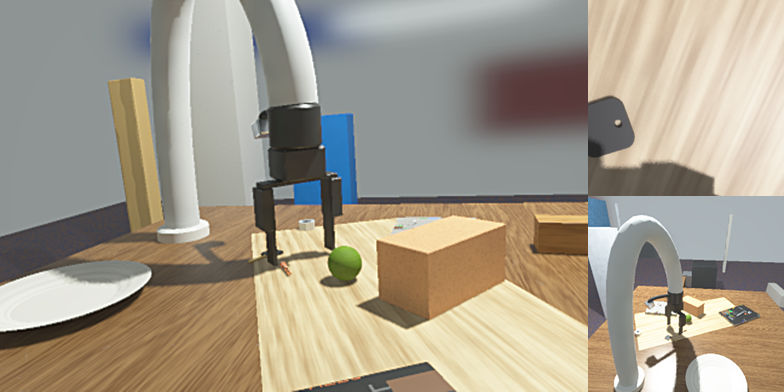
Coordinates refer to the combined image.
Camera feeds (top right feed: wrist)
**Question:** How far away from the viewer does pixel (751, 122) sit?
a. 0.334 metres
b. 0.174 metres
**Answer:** b.

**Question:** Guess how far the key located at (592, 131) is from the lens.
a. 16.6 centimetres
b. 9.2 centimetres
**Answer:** a.

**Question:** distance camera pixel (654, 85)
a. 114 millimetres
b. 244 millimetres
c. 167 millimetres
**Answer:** c.

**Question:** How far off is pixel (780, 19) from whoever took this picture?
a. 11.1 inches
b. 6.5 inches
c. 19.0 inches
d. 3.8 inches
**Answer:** b.

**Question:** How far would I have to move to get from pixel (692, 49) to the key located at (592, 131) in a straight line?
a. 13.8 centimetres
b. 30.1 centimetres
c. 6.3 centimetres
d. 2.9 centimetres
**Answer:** c.

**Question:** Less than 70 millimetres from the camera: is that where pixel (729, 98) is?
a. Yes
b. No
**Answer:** b.

